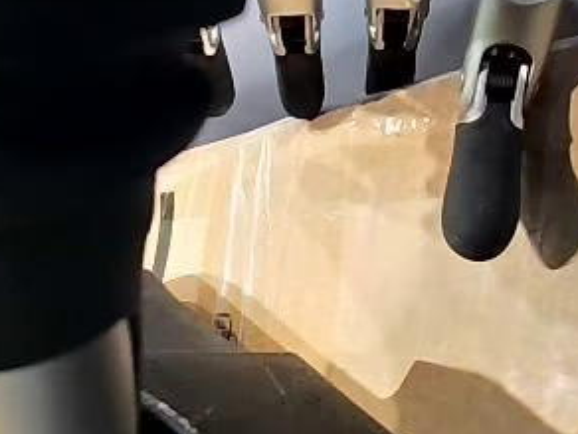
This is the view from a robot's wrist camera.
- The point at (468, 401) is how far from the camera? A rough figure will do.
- Looks like 13cm.
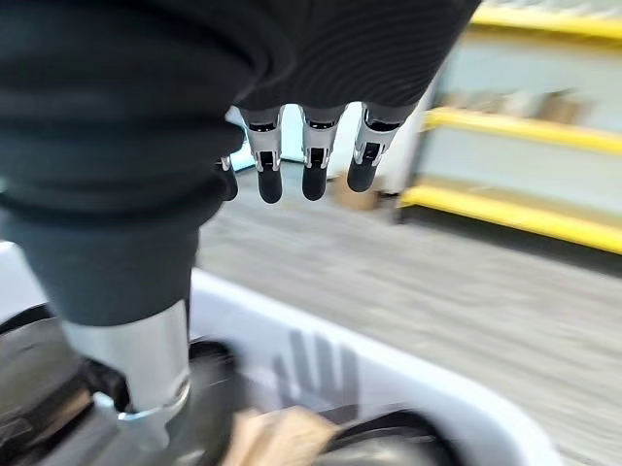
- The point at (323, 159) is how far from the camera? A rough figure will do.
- Looks like 17cm.
